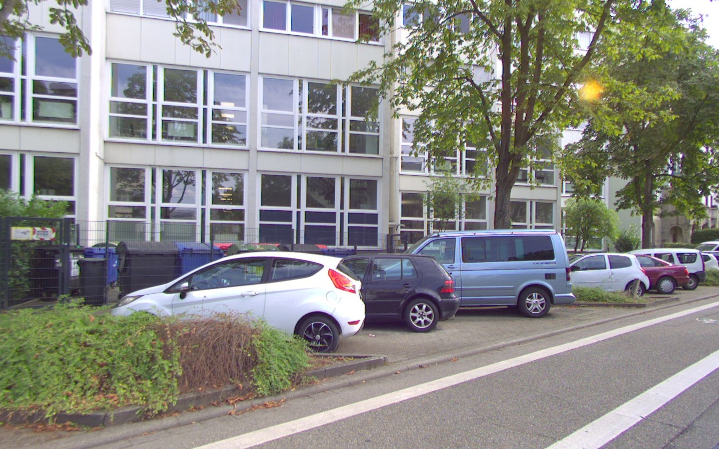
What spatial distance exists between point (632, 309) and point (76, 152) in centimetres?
1676

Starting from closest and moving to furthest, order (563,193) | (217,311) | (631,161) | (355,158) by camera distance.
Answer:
(217,311) < (355,158) < (631,161) < (563,193)

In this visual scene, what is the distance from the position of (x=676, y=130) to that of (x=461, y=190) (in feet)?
32.0

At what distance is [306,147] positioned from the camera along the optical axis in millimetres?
18488

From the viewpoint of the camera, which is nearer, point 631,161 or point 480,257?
point 480,257

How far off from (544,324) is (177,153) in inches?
543

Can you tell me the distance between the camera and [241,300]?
641cm

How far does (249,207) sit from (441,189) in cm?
823

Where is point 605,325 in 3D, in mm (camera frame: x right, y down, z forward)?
(4901, 1945, 9426)

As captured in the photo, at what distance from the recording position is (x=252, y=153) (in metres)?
17.8

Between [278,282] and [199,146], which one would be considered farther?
[199,146]

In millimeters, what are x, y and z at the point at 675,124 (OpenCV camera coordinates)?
(14366, -4377, 22022)

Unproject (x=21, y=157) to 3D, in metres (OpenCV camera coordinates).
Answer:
(-10.83, -2.07, 14.26)

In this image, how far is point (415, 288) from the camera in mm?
8563

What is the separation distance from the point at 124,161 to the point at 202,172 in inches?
108

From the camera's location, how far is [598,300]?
42.3 feet

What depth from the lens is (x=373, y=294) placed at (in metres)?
8.62

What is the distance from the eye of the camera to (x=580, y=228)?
29.8 m

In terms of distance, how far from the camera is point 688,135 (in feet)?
69.6

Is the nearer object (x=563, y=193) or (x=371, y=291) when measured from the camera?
(x=371, y=291)

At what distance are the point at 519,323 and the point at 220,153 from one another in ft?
41.3

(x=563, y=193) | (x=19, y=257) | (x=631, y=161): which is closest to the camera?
(x=19, y=257)

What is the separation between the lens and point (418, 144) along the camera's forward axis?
56.7 ft
